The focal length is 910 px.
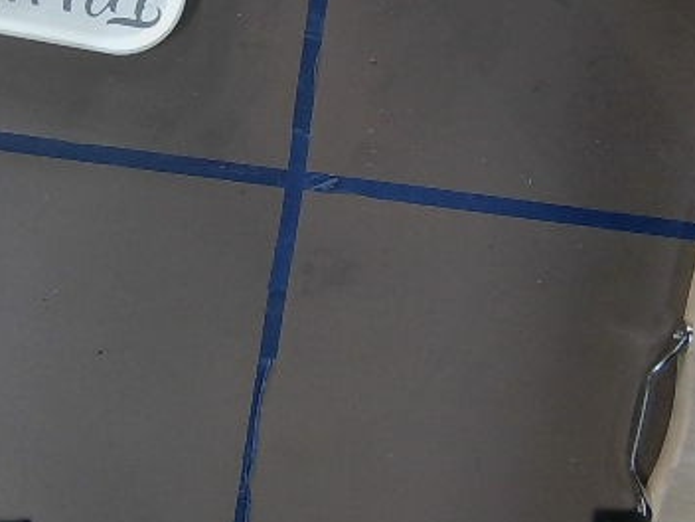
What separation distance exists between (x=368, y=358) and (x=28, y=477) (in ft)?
0.663

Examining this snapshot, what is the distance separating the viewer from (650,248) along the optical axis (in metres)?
0.530

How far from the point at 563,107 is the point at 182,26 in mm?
211

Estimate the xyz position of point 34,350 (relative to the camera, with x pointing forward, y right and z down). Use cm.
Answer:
(49.2, -17.2, 5.0)

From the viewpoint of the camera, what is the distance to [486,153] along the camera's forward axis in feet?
1.665

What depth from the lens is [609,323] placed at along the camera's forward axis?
1.755 feet

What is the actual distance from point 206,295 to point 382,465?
0.462ft

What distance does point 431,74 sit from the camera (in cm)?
49.5

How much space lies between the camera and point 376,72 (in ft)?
1.610

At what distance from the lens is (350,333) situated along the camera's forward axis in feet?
1.696

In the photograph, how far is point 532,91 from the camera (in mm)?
504

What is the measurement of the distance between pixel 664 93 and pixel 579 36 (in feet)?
0.188

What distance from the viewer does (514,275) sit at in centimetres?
52.3

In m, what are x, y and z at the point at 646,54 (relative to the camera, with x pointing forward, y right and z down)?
(0.509, 0.161, -0.112)

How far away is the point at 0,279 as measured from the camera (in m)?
0.481

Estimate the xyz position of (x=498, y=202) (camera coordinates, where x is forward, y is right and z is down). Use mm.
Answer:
(514, 82, -32)

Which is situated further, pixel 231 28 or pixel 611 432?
pixel 611 432

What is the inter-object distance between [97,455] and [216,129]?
0.639 feet

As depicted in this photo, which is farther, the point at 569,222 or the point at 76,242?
the point at 569,222
